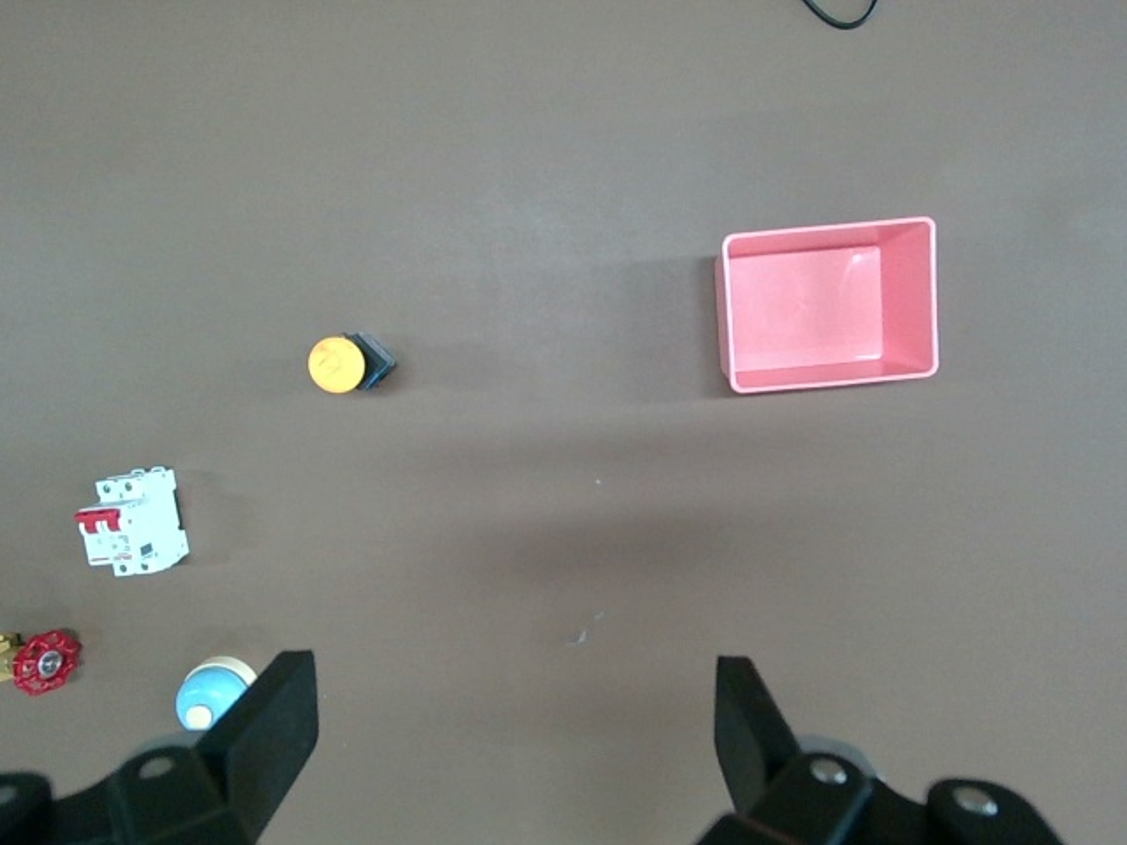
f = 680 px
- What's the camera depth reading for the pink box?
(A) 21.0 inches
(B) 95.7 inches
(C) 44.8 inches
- (A) 21.0 inches
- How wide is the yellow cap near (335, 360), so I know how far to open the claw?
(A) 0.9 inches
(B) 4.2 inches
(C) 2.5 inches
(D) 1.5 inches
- (D) 1.5 inches
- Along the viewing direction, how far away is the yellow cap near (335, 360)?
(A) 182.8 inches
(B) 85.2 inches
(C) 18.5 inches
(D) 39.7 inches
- (C) 18.5 inches
